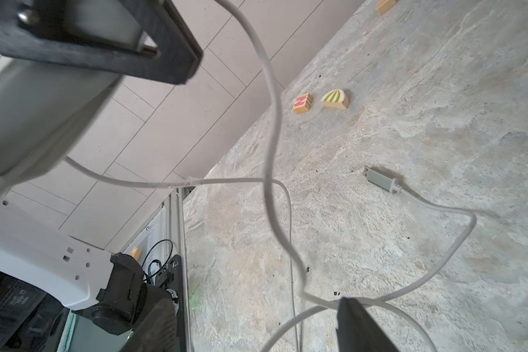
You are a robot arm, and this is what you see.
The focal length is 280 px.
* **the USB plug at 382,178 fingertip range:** 28 centimeters
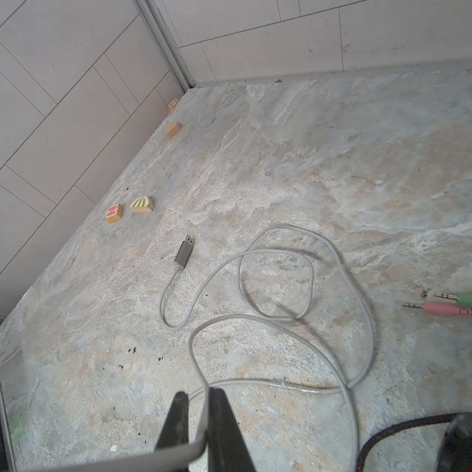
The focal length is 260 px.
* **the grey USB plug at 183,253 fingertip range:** 29 centimeters
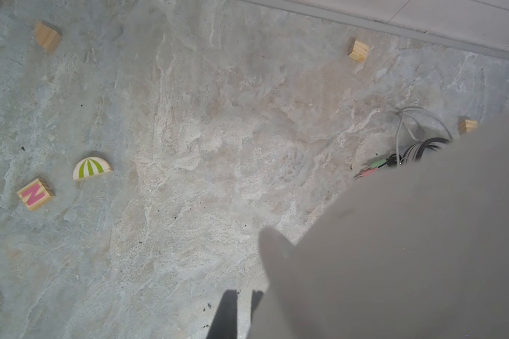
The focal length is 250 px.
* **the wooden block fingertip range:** 37 centimeters
